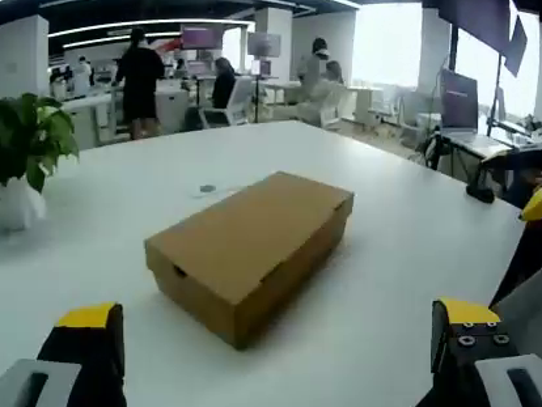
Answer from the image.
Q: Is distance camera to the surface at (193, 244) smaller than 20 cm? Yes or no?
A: No.
